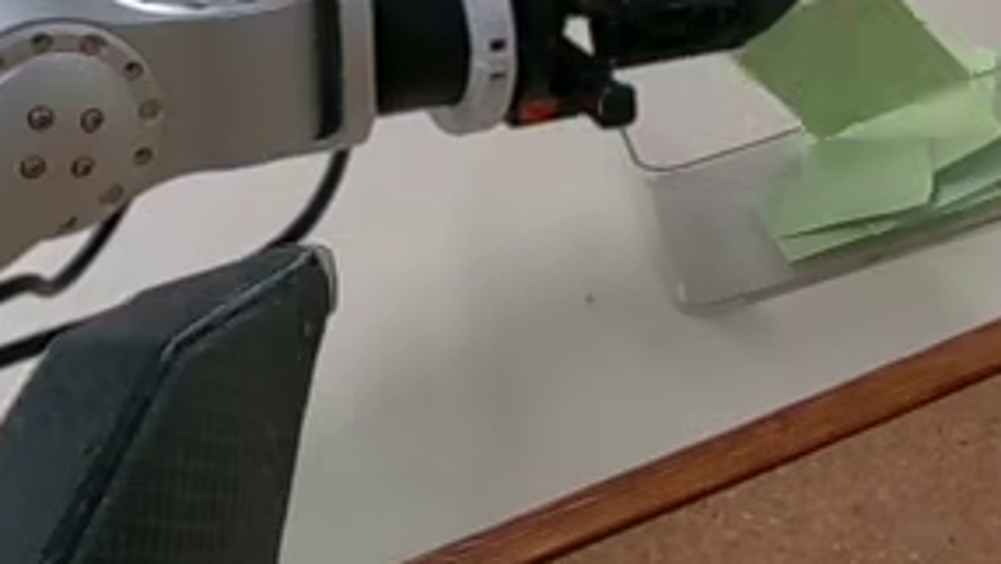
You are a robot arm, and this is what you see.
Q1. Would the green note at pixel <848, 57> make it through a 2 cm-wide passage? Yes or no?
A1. No.

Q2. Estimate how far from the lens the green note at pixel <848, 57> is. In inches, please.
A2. 18.0

